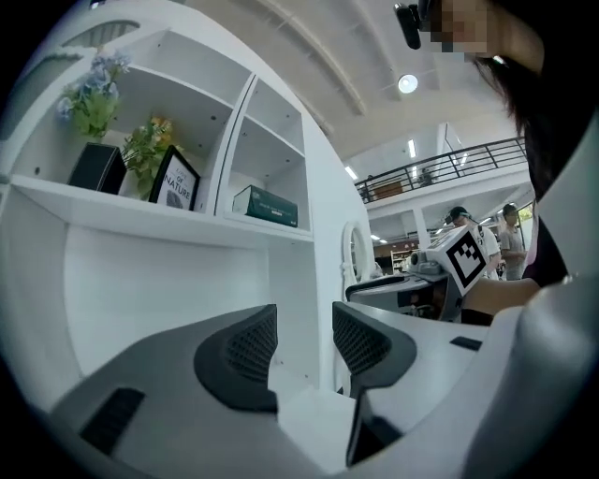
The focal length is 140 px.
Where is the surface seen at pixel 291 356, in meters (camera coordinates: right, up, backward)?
(-0.034, -0.443, -0.427)

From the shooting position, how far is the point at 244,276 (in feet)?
1.621

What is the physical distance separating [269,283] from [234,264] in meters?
0.166

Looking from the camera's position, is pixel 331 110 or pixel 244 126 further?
pixel 331 110

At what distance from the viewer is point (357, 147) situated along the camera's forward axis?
14.567 feet

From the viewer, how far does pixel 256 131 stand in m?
0.359

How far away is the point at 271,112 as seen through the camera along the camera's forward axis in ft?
1.775

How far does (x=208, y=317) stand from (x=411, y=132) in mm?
6428

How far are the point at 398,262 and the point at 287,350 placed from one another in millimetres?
7202

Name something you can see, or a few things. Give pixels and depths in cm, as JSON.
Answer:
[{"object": "pack", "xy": [266, 206], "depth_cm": 31.8}]

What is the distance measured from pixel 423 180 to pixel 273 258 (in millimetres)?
4875

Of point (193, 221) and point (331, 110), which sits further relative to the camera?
point (331, 110)

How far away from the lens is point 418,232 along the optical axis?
286.5 cm

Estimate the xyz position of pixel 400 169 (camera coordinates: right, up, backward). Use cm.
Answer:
(297.1, 201.0, -349.1)

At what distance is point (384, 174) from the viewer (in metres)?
3.850

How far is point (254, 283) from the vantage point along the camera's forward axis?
1.698ft

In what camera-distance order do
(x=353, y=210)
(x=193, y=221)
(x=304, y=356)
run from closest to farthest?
(x=193, y=221) → (x=304, y=356) → (x=353, y=210)

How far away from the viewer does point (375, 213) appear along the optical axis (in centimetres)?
367.5
